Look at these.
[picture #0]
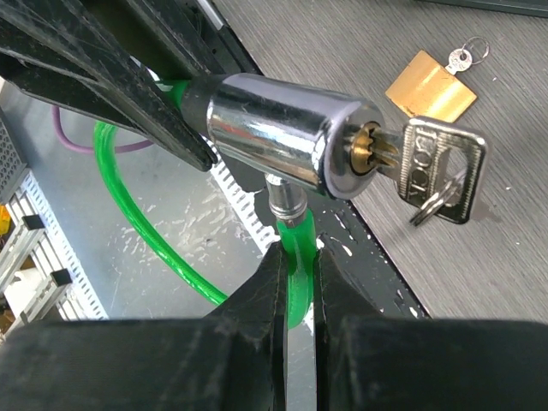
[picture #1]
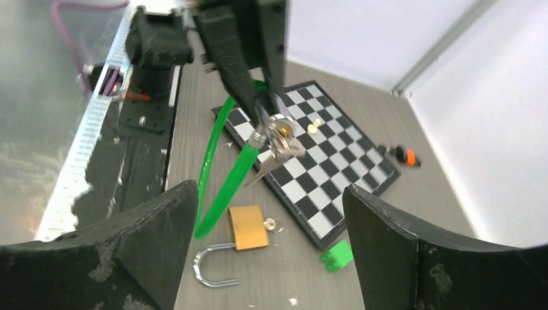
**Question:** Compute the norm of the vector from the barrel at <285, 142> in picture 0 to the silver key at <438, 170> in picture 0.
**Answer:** 3.1 cm.

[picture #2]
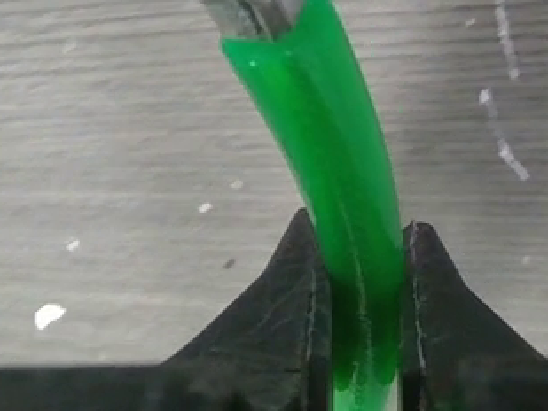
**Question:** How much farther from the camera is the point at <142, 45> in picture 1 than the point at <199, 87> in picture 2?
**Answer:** 20.3 cm.

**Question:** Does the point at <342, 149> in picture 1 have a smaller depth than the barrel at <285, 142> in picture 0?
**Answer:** No.

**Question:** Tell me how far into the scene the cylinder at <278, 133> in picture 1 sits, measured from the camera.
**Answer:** 17.9 cm.

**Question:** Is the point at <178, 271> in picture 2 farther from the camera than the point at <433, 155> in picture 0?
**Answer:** Yes.

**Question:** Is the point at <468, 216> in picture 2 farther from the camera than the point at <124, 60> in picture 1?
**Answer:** No.

